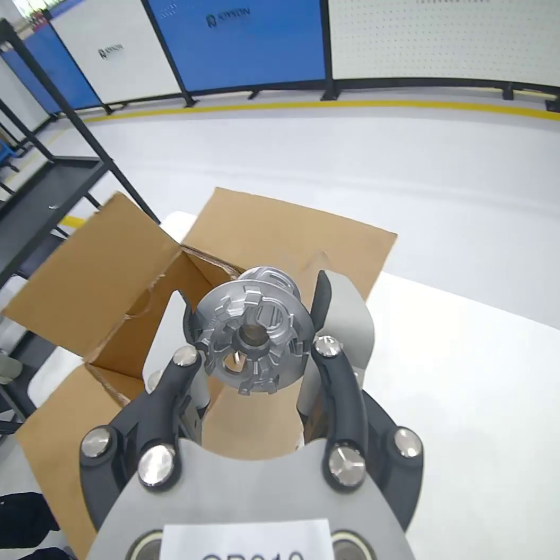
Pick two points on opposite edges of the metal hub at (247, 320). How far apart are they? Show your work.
True size: about 5.3 cm
Opposite edges: (230, 281), (278, 389)
Size in pixels = sqrt((278 - 230)^2 + (389 - 281)^2) = 118 px
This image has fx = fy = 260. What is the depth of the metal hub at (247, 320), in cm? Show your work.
Depth = focal length * true size / size in pixels = 260 * 5.3 / 118 = 11.7 cm
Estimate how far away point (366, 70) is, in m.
1.747
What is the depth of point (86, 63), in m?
2.360
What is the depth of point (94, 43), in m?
2.152
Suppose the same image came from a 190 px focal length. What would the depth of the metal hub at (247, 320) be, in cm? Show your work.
Depth = focal length * true size / size in pixels = 190 * 5.3 / 118 = 8.5 cm
